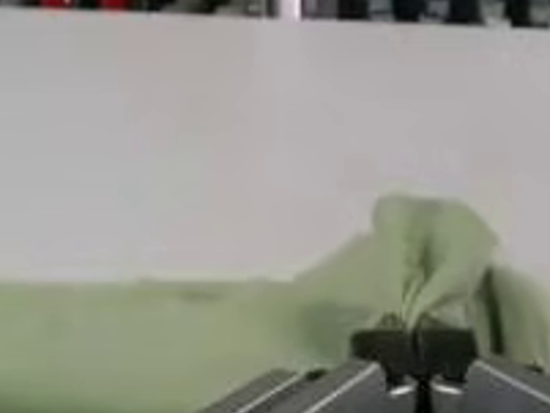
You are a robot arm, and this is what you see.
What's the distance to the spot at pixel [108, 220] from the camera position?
about 0.385 meters
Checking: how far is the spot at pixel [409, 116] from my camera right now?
about 0.453 meters
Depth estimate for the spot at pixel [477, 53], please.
about 0.517 meters
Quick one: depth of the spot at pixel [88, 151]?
about 0.432 meters
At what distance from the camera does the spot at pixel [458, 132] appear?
about 0.438 meters
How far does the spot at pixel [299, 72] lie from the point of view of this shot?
about 0.500 meters
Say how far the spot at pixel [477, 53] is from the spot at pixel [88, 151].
about 0.229 meters
